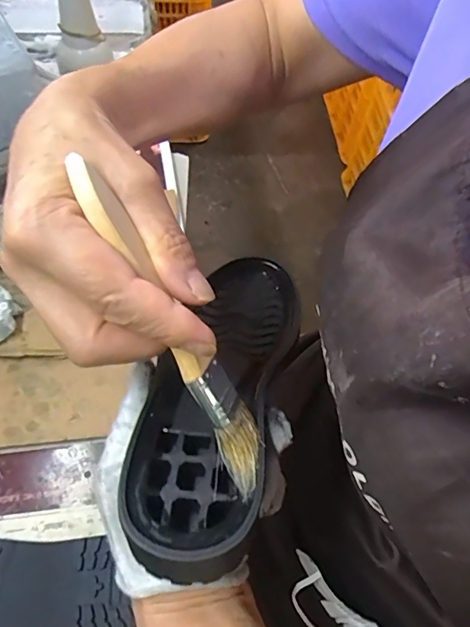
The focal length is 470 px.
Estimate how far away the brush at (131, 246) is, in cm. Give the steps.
Opposite edges: (72, 152), (256, 482)
True size across the view ~ 15.1 cm
Size in the image = sqrt((256 - 72)**2 + (482 - 152)**2) = 378 px
Depth = focal length * true size / size in the image = 470 * 15.1 / 378 = 18.8 cm
